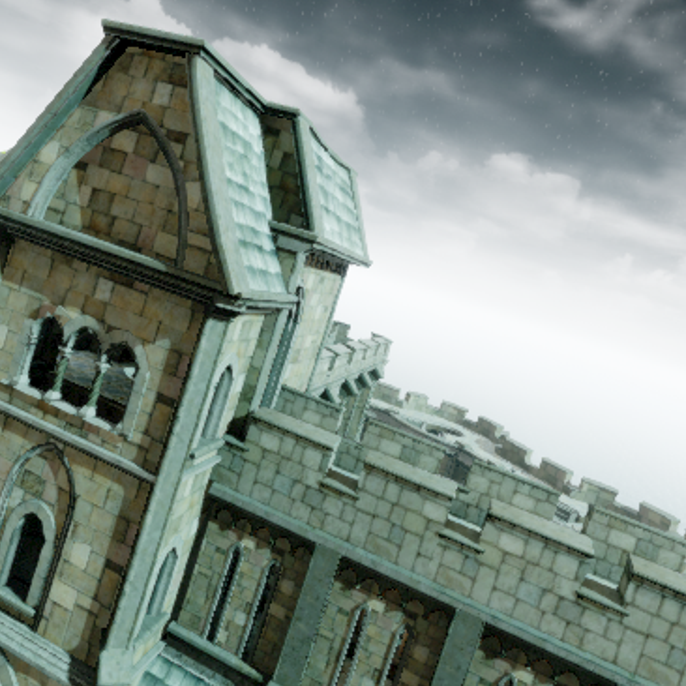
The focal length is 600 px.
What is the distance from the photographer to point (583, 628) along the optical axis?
42.3 ft

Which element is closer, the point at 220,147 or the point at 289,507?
the point at 220,147

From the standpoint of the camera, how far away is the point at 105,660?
12496 mm

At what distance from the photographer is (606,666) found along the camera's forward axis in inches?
505

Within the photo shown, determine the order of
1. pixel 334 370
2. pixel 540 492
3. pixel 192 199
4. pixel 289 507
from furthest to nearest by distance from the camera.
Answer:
pixel 334 370 > pixel 540 492 > pixel 289 507 > pixel 192 199

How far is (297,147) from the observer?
14.2 metres

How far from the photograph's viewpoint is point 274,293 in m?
13.2

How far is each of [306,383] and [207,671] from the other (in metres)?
8.79

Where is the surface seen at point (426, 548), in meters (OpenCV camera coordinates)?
(1.71, 4.30, 13.53)

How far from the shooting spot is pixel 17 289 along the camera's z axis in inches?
513

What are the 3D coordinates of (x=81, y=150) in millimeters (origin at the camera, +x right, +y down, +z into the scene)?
(-5679, -4177, 12230)

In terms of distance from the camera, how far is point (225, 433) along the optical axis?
578 inches

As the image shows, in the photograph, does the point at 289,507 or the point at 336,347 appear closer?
the point at 289,507

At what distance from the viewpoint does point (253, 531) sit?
14598 mm

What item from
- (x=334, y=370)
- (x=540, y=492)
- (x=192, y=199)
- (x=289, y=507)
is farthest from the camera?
(x=334, y=370)

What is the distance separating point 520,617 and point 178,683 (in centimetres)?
804

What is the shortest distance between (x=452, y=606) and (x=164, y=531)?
6.23 m

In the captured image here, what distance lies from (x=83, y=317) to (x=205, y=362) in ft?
10.00

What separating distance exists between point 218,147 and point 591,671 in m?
12.7

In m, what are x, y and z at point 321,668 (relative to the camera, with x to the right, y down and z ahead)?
(-0.57, 7.25, 14.42)

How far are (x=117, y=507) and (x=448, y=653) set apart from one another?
7.58 metres

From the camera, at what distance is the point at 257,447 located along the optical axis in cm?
1432

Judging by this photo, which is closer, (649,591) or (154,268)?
(154,268)
